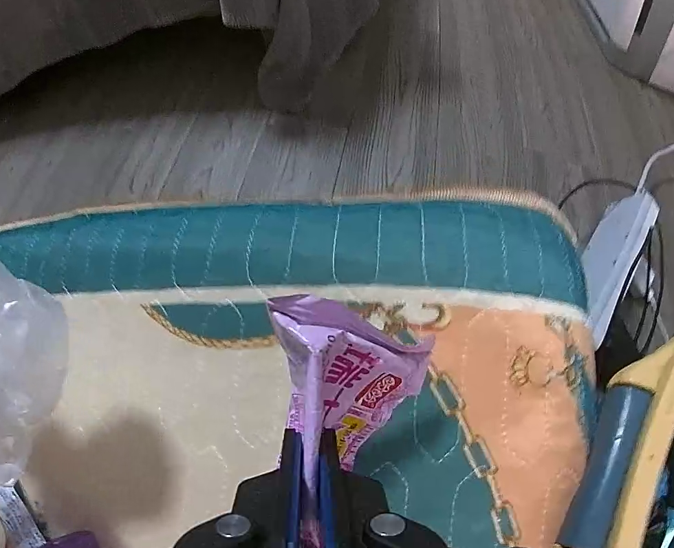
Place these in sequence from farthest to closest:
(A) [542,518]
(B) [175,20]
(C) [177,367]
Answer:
1. (B) [175,20]
2. (C) [177,367]
3. (A) [542,518]

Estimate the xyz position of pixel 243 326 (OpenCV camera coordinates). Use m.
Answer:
(-0.041, 0.023, 0.181)

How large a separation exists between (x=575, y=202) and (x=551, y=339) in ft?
1.320

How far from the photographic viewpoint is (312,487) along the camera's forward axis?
94mm

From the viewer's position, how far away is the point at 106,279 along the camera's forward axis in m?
0.199

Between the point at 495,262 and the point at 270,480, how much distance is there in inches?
5.42

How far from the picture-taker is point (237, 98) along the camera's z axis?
61.9 cm

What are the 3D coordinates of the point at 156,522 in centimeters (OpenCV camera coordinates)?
(-8.0, 10.8, 15.1)

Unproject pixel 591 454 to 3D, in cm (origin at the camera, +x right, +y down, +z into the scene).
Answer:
(10.0, 6.4, 13.0)

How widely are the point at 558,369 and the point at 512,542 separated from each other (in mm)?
74

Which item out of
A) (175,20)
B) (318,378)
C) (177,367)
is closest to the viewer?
(318,378)

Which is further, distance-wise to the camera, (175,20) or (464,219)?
(175,20)

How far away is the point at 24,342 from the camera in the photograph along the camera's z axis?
10.8cm

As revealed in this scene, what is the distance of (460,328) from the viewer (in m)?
0.169

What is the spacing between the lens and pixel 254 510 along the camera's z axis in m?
0.078

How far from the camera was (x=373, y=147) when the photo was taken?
54.1 cm

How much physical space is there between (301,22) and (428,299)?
0.488 m

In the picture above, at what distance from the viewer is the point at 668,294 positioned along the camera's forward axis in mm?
414

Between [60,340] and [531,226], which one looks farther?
[531,226]

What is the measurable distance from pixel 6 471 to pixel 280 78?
57.5 centimetres

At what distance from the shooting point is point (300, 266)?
0.610 ft

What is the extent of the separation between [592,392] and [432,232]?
10.3 centimetres

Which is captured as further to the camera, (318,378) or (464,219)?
(464,219)
